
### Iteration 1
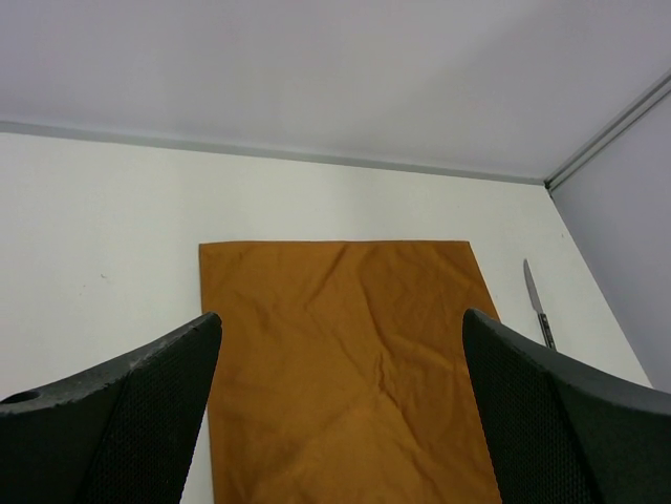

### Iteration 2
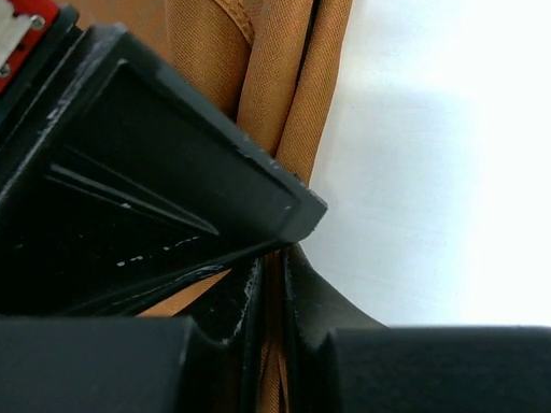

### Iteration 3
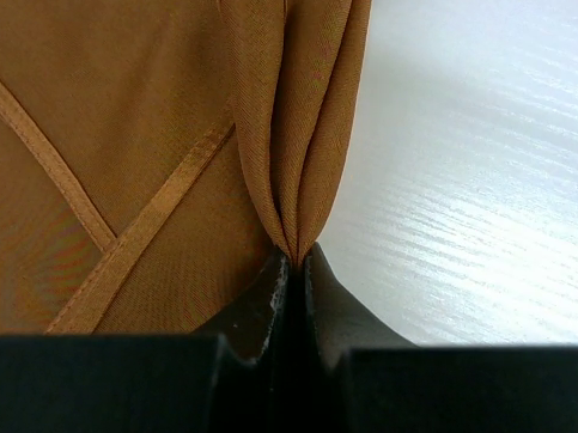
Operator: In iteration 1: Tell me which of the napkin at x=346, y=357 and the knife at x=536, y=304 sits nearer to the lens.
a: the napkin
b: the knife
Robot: a: the napkin
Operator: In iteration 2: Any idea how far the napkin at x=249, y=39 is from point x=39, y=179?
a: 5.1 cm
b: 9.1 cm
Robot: b: 9.1 cm
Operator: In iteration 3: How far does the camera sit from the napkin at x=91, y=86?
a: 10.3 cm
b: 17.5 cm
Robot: b: 17.5 cm
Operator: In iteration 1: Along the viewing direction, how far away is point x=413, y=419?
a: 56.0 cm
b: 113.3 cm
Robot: a: 56.0 cm
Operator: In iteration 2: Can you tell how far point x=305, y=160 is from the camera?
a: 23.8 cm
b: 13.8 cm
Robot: b: 13.8 cm
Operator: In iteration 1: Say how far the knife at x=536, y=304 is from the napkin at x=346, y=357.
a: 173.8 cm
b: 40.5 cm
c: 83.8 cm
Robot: b: 40.5 cm
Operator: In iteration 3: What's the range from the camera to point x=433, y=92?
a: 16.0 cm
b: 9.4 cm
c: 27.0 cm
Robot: a: 16.0 cm
